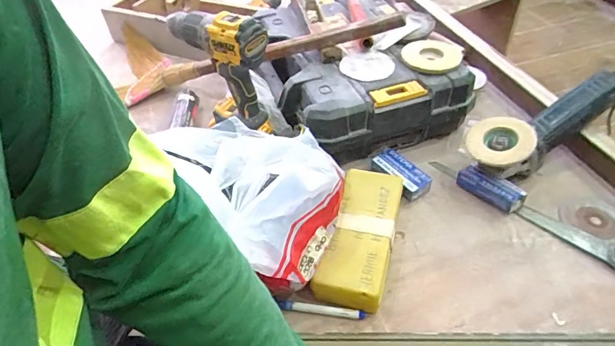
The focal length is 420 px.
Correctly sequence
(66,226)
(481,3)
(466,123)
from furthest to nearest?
(481,3)
(466,123)
(66,226)

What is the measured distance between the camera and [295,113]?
75.0cm

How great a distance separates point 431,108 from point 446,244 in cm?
23.1

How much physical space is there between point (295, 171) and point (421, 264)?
23.4 cm

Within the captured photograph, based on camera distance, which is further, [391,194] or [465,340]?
[391,194]

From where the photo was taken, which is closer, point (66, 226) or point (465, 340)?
point (66, 226)

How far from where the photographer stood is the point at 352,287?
1.718 feet

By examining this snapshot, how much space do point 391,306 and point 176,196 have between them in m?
0.346

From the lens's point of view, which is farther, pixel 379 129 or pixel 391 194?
pixel 379 129

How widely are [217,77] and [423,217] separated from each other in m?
0.570

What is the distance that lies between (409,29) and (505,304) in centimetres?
53.2

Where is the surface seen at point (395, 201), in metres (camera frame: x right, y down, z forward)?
(0.131, 0.042, 0.621)

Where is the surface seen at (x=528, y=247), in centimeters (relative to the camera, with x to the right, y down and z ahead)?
(32.2, 10.8, 60.9)

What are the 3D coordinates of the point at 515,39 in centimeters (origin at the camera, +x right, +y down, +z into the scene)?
(87.4, -56.0, 175.6)

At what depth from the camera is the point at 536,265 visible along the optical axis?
1.931 feet

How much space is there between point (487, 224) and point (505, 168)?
0.307ft

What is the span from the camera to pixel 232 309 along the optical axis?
1.081 feet

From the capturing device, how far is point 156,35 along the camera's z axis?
1026 mm

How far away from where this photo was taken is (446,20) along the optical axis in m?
1.072

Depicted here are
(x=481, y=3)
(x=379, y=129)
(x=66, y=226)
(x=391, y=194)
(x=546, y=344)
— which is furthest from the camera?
(x=481, y=3)

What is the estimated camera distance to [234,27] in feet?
1.952

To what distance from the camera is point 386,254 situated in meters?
0.556

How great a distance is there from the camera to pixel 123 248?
30.3cm
